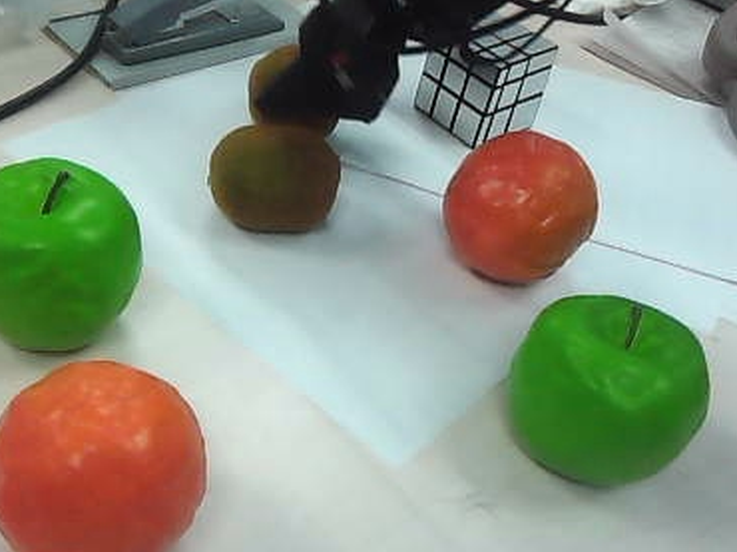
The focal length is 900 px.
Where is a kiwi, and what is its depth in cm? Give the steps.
Location: (271, 172)
Edge pixels: (210, 179), (339, 179)
Span in pixels = 339 - 210 = 129 px
True span ~ 6.9 cm
Distance = focal length * true span / span in pixels = 900 * 6.9 / 129 = 48.1 cm
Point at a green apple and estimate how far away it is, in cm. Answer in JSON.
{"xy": [42, 236], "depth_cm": 36.4}
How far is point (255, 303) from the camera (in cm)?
45.2
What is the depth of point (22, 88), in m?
0.560
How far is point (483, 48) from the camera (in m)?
0.559
